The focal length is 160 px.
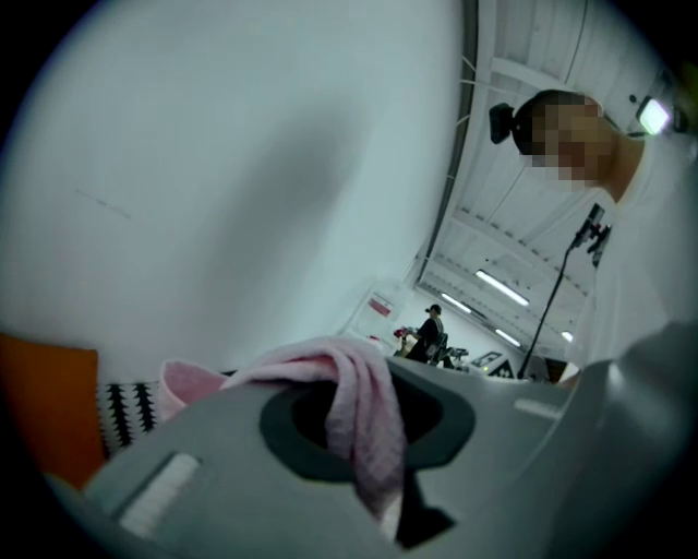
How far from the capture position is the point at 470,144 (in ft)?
3.799

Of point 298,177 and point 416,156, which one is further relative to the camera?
point 416,156

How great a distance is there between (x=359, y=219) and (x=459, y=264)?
13.976ft

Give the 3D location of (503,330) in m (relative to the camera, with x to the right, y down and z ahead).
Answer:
(5.813, 2.020, 5.029)

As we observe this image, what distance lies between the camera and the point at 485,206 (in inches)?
75.96

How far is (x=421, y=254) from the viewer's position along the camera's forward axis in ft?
13.719

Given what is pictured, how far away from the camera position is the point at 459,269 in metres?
4.089

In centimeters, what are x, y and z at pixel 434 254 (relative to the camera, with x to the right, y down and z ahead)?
(206.2, -62.3, 401.7)

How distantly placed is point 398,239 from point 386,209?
56.6cm

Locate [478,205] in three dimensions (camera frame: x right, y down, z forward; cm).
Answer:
(184.5, -109.8, 201.8)

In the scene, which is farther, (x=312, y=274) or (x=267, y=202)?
(x=312, y=274)

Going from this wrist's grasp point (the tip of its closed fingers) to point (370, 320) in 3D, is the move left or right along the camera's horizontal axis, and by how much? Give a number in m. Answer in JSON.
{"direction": "right", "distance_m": 0.112}

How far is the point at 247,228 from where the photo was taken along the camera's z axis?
0.341 m

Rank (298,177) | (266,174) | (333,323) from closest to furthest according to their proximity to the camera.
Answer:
(266,174) < (298,177) < (333,323)

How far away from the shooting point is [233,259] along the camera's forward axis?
0.350 metres

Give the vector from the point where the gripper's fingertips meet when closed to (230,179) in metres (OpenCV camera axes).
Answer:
(-0.255, -0.251, 0.143)

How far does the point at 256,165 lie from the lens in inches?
10.93

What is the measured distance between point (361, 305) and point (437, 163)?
4.749 ft

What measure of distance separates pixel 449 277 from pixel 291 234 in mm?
5724

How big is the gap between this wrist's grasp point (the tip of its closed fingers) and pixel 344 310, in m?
1.102

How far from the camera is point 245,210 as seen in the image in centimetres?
31.5

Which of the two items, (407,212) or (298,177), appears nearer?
(298,177)

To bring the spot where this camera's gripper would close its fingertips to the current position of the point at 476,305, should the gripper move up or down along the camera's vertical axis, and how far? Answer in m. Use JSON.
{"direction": "down", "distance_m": 0.934}

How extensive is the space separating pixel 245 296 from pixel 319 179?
0.403m

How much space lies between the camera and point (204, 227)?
0.258 meters

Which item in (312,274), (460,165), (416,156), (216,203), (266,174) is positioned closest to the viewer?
(216,203)

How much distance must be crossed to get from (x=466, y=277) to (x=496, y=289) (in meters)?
0.873
